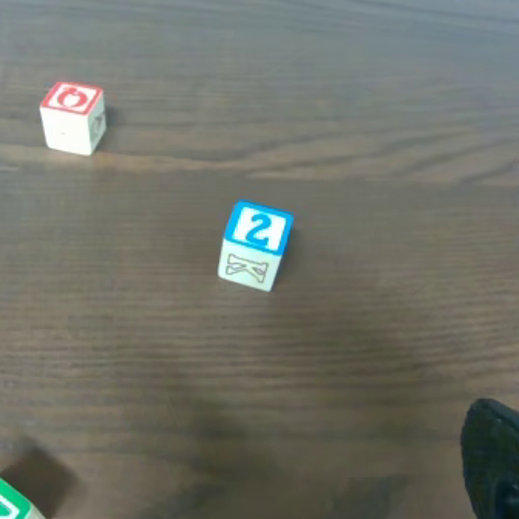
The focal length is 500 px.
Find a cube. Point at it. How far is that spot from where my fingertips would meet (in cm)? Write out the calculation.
Where the fingertips would meet: at (210, 443), depth ≈ 9.5 cm
Cube: at (258, 227), depth ≈ 24.6 cm
Forward = object depth - fingertip depth = 24.6 - 9.5 = 15.1 cm
Right of the fingertips ≈ 2.3 cm
Down from the fingertips ≈ -5.0 cm
Distance = √(forward² + right² + down²) = √(15.1² + 2.3² + (-5.0)²) = 16.1 cm
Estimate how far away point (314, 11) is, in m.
0.461
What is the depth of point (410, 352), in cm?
24.5
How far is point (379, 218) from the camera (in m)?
0.301
